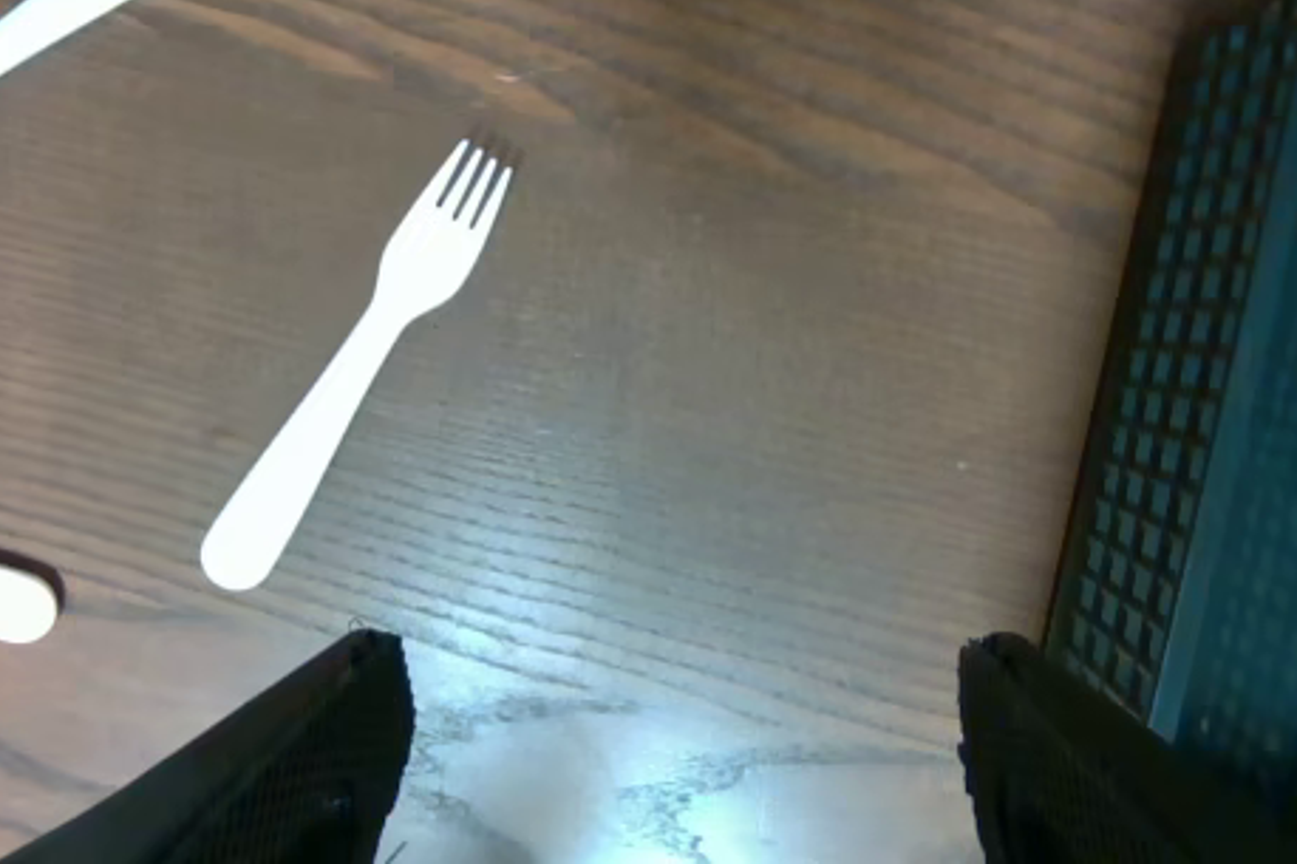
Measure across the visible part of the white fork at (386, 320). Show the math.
Actual size ≈ 16.3 cm
Endpoints: (215, 578), (496, 156)
Apparent size = √((496 − 215)² + (578 − 156)²) = 507 px
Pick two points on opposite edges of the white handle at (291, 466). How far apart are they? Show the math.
Actual size ≈ 10.3 cm
Endpoints: (218, 584), (386, 315)
Apparent size = √((386 − 218)² + (584 − 315)²) = 317 px
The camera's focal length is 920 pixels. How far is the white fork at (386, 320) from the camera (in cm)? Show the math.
Depth = focal length × actual size / apparent size = 920 × 16.3 / 507 = 29.6 cm
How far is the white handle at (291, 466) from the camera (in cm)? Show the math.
Depth = focal length × actual size / apparent size = 920 × 10.3 / 317 = 29.9 cm
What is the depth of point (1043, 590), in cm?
31.1
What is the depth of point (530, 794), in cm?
30.6
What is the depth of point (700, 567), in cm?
30.4
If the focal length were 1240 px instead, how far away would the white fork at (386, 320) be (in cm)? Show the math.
Depth = focal length × actual size / apparent size = 1240 × 16.3 / 507 = 39.9 cm
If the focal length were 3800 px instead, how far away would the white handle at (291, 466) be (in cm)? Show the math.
Depth = focal length × actual size / apparent size = 3800 × 10.3 / 317 = 123.5 cm
